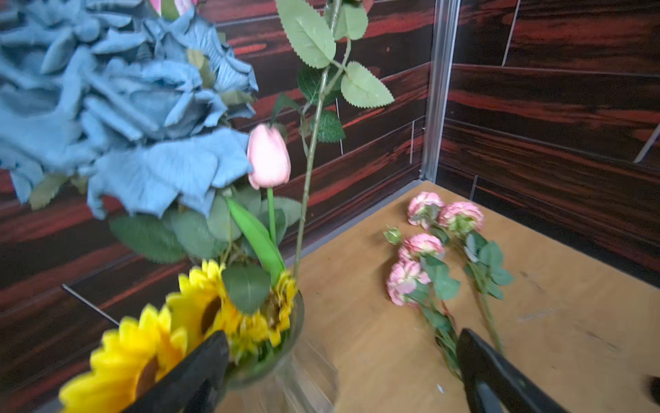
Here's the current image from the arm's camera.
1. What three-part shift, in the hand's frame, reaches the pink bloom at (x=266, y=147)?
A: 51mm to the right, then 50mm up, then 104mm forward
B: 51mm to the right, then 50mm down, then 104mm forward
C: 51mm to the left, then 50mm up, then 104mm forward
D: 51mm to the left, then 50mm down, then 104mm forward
C: 51mm to the left, then 50mm up, then 104mm forward
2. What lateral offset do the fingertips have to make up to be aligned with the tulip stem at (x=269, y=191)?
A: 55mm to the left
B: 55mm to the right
A: 55mm to the left
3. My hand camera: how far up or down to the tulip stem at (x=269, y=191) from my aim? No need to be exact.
16mm up
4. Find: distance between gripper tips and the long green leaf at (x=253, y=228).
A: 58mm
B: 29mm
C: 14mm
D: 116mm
D: 116mm
